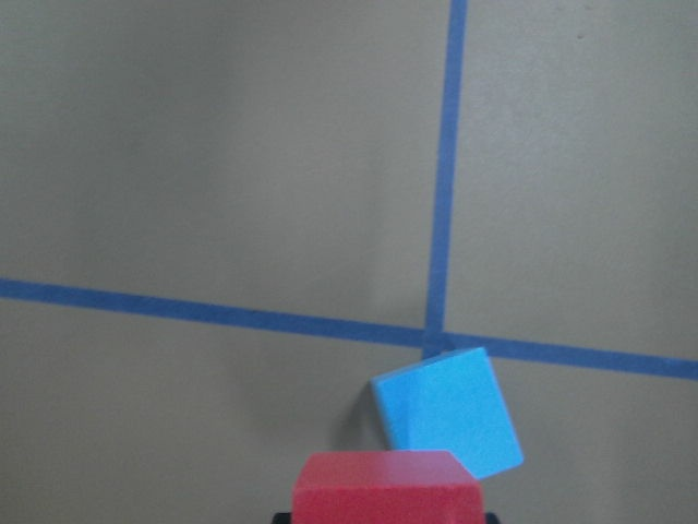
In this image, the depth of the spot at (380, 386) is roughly 22.7 cm.
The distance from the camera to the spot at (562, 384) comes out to 26.0 cm.
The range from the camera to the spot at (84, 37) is 29.4 cm.
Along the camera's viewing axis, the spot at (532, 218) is 27.7 cm out.
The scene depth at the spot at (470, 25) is 29.8 cm.
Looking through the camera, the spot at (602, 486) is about 25.0 cm away.
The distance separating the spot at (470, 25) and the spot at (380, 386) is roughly 21.6 cm.
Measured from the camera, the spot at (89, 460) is 25.1 cm away.
